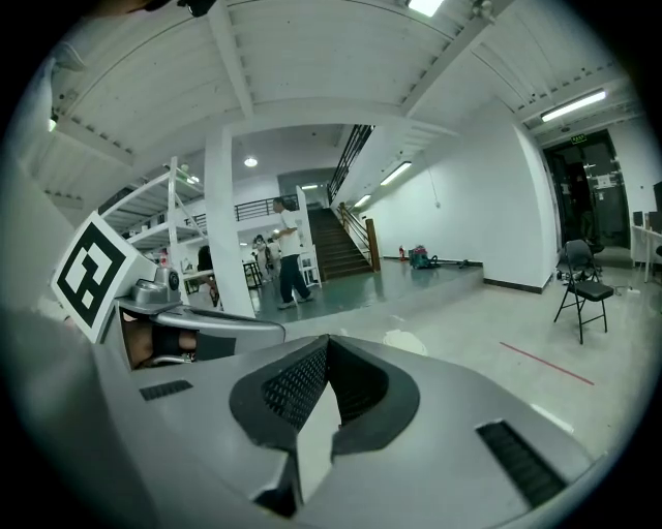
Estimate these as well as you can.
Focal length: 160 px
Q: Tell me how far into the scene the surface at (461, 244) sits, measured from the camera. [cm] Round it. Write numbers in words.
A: two hundred forty-three centimetres
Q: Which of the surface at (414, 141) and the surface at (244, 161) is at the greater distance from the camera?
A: the surface at (244, 161)
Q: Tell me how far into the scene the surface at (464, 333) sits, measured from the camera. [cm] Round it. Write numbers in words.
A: one hundred fourteen centimetres
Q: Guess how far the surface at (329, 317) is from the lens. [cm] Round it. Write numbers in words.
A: one hundred sixty-three centimetres
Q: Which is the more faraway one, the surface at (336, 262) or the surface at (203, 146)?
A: the surface at (336, 262)
